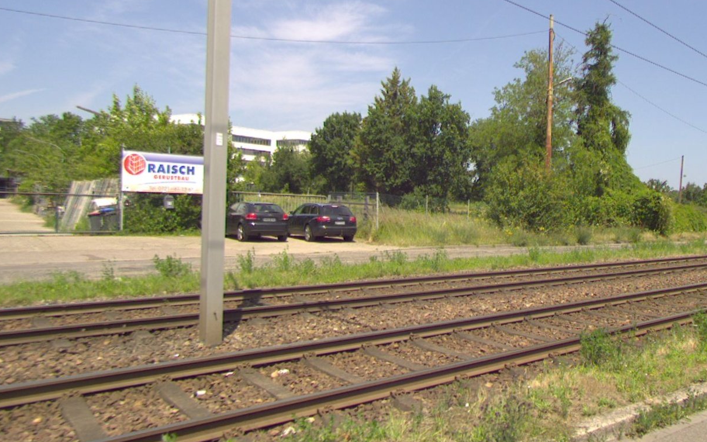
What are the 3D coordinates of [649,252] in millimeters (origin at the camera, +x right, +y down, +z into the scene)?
(10131, 1036, 18818)

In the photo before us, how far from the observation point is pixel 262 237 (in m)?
24.6

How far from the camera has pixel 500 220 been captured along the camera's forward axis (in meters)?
27.4

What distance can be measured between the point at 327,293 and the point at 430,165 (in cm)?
5887

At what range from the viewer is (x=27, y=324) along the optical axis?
301 inches

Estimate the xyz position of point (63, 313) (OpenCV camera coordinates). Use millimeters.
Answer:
(-3728, 1150, 8081)

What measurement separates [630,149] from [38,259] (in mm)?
45088

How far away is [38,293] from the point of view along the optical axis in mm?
9119

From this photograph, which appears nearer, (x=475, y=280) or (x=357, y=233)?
(x=475, y=280)

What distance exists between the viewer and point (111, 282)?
9.82 m

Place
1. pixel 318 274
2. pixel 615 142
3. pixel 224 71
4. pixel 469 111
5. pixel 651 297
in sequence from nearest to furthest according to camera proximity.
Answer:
pixel 224 71 < pixel 651 297 < pixel 318 274 < pixel 615 142 < pixel 469 111

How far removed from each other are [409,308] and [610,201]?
91.3 ft

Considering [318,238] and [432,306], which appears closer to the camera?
[432,306]

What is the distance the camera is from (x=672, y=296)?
10.5m

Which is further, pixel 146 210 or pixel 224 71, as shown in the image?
pixel 146 210

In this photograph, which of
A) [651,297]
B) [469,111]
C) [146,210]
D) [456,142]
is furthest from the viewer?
[469,111]

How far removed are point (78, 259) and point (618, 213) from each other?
28.1 metres

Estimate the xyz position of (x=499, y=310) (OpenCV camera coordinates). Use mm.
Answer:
(2234, 1316, 8697)

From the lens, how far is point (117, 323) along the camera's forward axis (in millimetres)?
7004

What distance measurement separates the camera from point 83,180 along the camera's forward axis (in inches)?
1457

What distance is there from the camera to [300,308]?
8306mm

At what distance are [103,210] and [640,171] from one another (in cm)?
4031

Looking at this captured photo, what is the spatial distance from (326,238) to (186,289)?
1433cm
